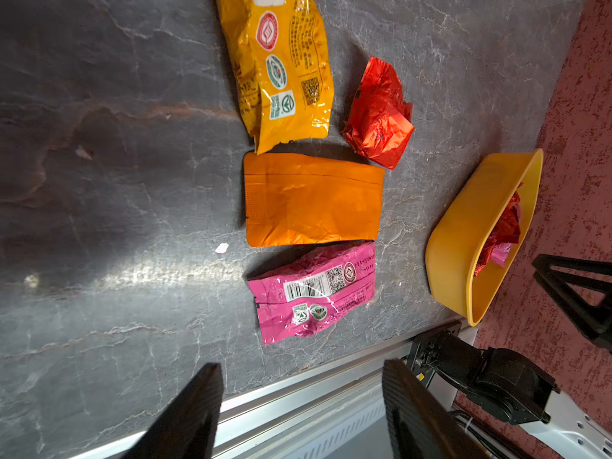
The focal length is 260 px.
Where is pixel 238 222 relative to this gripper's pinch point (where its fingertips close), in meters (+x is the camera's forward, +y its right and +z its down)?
(0.071, -0.043, -0.054)

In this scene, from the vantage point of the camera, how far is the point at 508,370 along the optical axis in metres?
0.370

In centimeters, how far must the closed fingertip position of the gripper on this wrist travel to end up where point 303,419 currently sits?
22.2

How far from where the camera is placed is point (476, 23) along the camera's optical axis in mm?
293

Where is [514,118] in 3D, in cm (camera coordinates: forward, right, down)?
(45.9, 36.9, -18.5)

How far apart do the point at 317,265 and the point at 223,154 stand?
0.094 metres

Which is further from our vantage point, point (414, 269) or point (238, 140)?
point (414, 269)

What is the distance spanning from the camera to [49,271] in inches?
4.42

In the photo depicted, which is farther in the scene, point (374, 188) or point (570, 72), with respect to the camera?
point (570, 72)

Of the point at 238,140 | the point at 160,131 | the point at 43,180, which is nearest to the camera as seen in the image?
the point at 43,180

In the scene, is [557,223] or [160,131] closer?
[160,131]

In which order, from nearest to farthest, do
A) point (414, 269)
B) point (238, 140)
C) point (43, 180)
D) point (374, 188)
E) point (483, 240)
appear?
point (43, 180) → point (238, 140) → point (374, 188) → point (483, 240) → point (414, 269)

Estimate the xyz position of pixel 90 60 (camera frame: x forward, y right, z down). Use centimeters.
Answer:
(10.4, -8.9, -6.5)

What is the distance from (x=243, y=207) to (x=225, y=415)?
0.508ft

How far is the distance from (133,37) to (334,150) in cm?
13.7

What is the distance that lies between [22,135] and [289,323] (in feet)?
0.554

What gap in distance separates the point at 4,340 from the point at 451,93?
0.402 metres

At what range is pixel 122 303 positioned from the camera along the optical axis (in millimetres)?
135

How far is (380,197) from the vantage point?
21.1cm

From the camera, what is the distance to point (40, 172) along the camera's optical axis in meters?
0.103

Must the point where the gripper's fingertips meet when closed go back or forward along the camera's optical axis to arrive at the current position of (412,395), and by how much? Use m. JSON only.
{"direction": "back", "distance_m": 0.021}

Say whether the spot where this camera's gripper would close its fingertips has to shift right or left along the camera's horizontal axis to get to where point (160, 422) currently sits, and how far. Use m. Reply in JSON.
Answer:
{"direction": "left", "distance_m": 0.036}

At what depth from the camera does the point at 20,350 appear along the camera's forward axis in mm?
113

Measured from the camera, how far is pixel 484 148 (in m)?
0.404

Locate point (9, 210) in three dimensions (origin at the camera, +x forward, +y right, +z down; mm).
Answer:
(100, -117, -7)

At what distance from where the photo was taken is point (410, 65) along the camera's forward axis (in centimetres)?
23.7

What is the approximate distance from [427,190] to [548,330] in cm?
56.5
